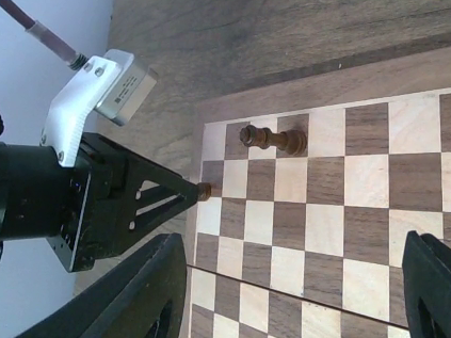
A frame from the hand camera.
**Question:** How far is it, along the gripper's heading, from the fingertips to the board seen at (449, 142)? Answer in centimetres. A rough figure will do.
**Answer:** 11 centimetres

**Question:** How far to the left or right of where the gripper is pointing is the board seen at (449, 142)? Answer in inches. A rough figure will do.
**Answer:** right: 3 inches

